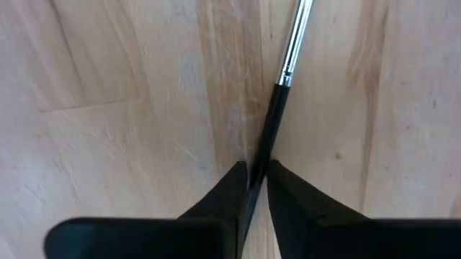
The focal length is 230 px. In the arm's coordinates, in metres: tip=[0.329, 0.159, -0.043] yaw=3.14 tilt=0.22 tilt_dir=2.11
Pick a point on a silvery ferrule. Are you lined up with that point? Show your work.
Silvery ferrule: pixel (295, 39)
Where the gripper would land: (254, 169)
Offset right in the picture ≈ 0.014 m
Offset up in the picture ≈ 0.056 m
Picture right, in the arm's axes = (cos(yaw), sin(yaw)) = (cos(3.14), sin(3.14)) = (-1.000, 0.002)
Picture up, in the arm's axes = (-sin(yaw), cos(yaw)) = (-0.002, -1.000)
Move = offset right · picture right + offset up · picture up = 0.014 · (-1.000, 0.002) + 0.056 · (-0.002, -1.000) = (-0.014, -0.056) m
New position = tip + move = (0.329, 0.159) + (-0.014, -0.056) = (0.315, 0.103) m
Length of the move = √((-0.014)² + (-0.056)²) = 0.058 m
Lined up (within 0.02 m)? 0.058 ≥ 0.02, so no
